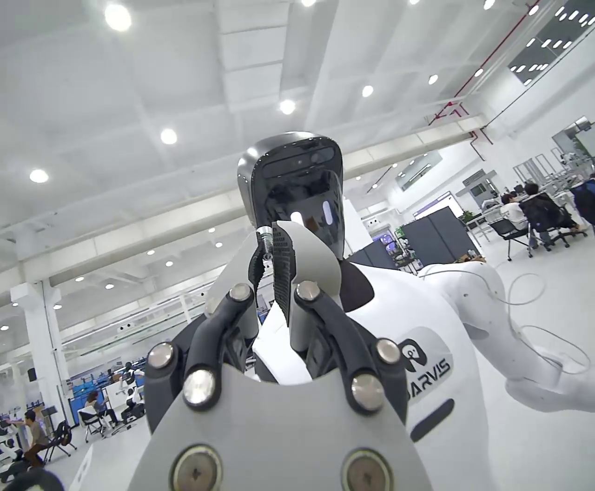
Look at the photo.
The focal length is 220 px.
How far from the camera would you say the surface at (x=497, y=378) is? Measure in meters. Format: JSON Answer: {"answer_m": 1.37}
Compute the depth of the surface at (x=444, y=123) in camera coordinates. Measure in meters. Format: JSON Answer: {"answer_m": 5.13}
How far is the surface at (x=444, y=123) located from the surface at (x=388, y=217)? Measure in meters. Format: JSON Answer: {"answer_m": 2.63}
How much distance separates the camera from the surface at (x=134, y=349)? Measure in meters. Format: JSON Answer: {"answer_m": 5.19}
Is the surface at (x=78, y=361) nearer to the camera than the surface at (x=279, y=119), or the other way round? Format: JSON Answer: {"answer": "surface at (x=279, y=119)"}
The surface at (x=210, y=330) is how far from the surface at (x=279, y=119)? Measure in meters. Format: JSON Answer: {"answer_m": 4.15}
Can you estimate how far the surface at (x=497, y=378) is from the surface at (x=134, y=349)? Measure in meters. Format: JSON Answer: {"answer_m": 6.52}
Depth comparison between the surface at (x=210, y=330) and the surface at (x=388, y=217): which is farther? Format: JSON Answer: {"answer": "surface at (x=388, y=217)"}
